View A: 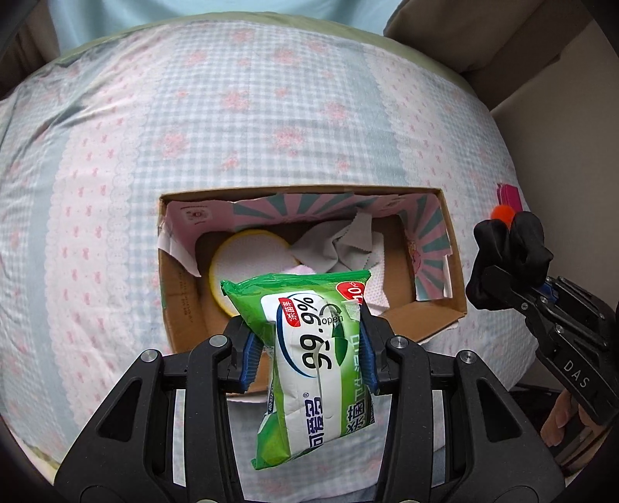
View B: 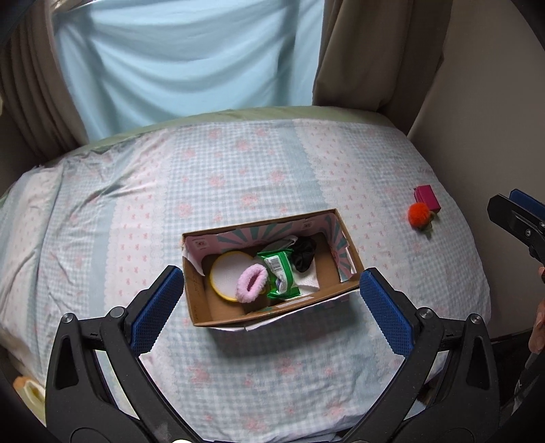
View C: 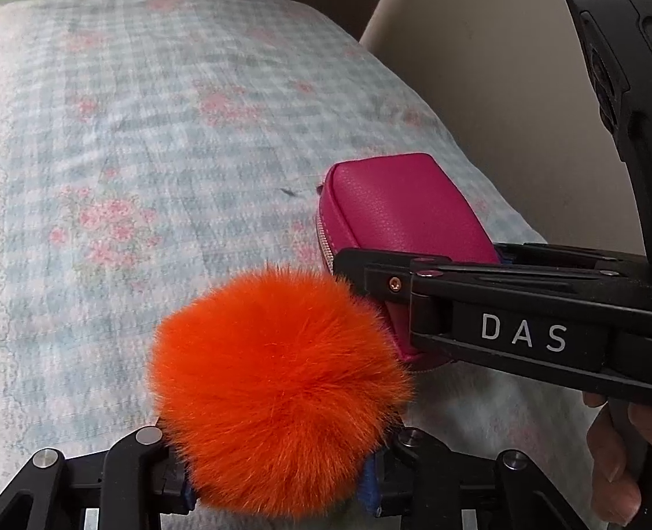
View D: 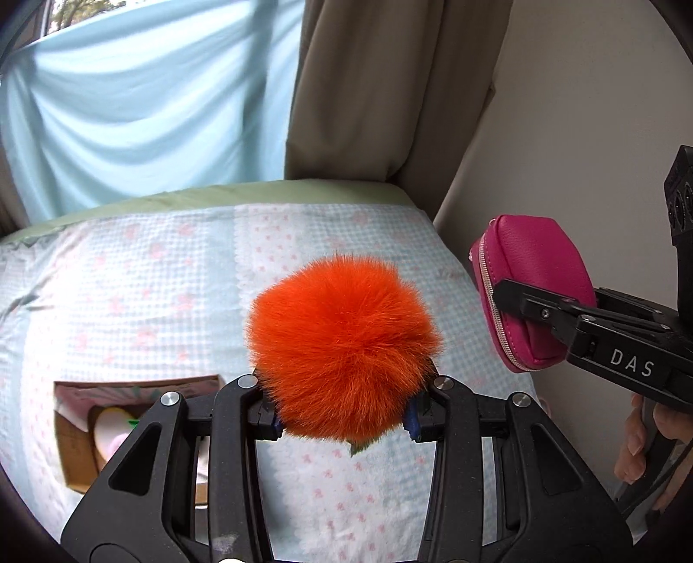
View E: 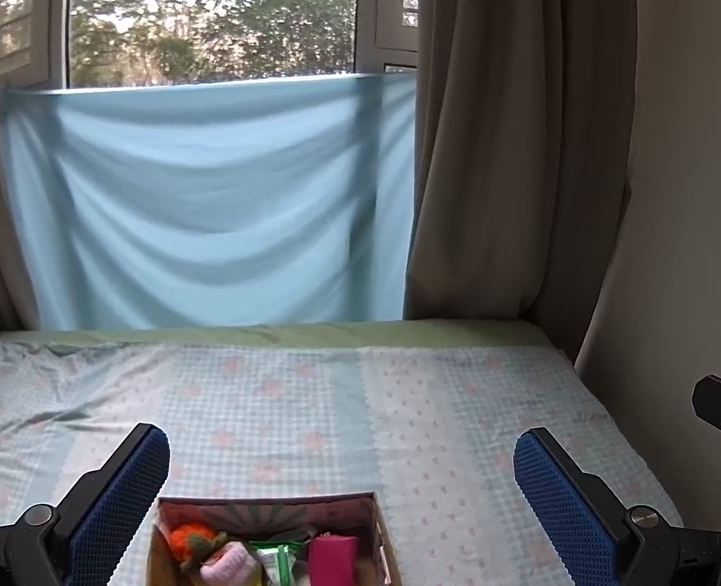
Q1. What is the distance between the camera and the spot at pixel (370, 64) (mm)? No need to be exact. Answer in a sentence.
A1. The distance between the camera and the spot at pixel (370, 64) comes out to 987mm.

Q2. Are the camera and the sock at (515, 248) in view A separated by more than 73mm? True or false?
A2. True

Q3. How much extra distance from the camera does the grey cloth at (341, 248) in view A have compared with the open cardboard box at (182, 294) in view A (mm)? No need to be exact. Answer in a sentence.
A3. The front-to-back separation from the open cardboard box at (182, 294) in view A back to the grey cloth at (341, 248) in view A is 101mm.

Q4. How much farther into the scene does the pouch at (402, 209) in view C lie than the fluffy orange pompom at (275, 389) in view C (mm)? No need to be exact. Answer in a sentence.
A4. The camera's distance to the pouch at (402, 209) in view C is greater than its distance to the fluffy orange pompom at (275, 389) in view C by 70mm.

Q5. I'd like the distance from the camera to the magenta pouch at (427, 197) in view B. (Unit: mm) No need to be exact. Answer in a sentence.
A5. The depth at the magenta pouch at (427, 197) in view B is 540mm.

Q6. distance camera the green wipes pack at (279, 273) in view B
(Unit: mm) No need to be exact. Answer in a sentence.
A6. The green wipes pack at (279, 273) in view B has a depth from the camera of 384mm.

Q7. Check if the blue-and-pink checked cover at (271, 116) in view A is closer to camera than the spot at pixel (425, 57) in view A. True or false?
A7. True

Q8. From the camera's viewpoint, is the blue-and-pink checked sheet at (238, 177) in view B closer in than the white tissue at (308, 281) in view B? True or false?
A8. False

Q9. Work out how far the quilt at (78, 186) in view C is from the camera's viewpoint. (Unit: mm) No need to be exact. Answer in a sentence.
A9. The depth of the quilt at (78, 186) in view C is 142mm.

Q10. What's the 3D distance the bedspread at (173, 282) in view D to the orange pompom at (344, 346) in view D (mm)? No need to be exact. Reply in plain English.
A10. Straight-line distance, the bedspread at (173, 282) in view D to the orange pompom at (344, 346) in view D: 526mm.

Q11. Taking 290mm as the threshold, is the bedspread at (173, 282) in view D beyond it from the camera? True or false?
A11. True

